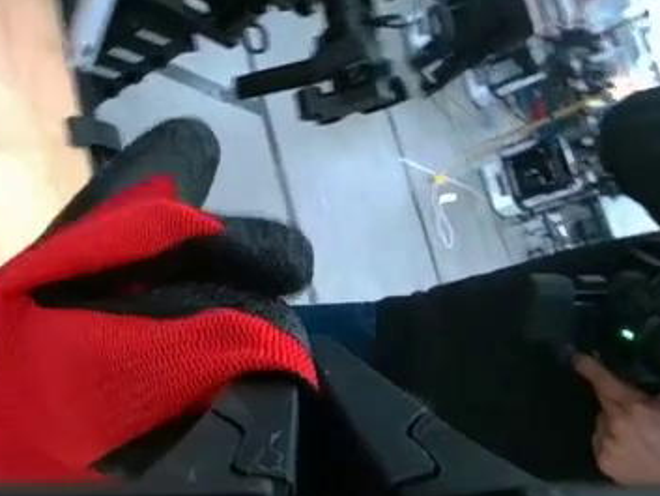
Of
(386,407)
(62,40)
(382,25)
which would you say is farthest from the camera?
(382,25)

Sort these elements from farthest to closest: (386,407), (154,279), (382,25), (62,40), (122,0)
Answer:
(382,25) → (122,0) → (62,40) → (154,279) → (386,407)

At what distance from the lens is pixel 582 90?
488.5 centimetres

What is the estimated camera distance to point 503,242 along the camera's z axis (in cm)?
531.3

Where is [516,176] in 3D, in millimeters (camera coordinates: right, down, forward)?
(1466, -566, 5109)

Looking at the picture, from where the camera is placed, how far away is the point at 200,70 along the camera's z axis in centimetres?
231.5

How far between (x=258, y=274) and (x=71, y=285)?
0.04 metres

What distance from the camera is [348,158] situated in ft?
10.60

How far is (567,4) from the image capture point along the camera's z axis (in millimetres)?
4570

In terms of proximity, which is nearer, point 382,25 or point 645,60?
point 382,25

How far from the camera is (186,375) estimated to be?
89 millimetres

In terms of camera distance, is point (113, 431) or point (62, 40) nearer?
point (113, 431)

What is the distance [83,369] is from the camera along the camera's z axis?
3.79 inches

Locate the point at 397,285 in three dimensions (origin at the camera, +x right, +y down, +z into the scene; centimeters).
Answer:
(33.5, 19.7, 323.3)

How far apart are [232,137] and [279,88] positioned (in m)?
1.69

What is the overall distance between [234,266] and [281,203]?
241.1 centimetres

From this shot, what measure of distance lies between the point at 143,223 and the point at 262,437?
0.05m

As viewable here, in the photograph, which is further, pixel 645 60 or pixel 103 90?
pixel 645 60

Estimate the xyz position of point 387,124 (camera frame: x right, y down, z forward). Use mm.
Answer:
(343, -771, 3900)

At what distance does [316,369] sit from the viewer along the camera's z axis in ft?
0.30

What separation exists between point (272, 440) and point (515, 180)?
5.29 meters

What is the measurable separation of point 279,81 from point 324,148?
7.619 feet

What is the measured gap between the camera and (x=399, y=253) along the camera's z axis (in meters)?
3.38
